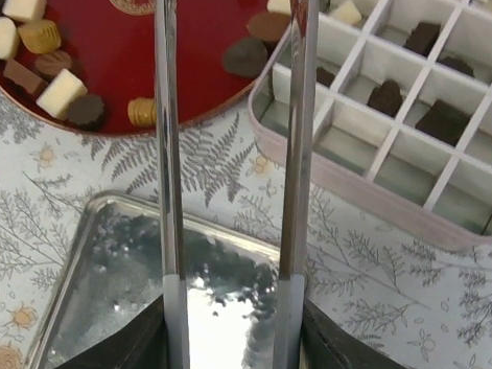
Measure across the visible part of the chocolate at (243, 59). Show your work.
Real span ≈ 3.1 cm
Edges: (236, 75), (255, 38)
Apparent span = √((255 − 236)² + (75 − 38)²) = 42 px
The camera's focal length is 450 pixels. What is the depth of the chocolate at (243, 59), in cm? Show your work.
Depth = focal length × real span / apparent span = 450 × 3.1 / 42 = 33.2 cm
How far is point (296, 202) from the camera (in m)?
0.12
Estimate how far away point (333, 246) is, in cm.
33.3
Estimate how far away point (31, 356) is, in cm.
35.0
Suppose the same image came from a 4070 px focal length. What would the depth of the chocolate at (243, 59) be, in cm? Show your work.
Depth = focal length × real span / apparent span = 4070 × 3.1 / 42 = 300.4 cm
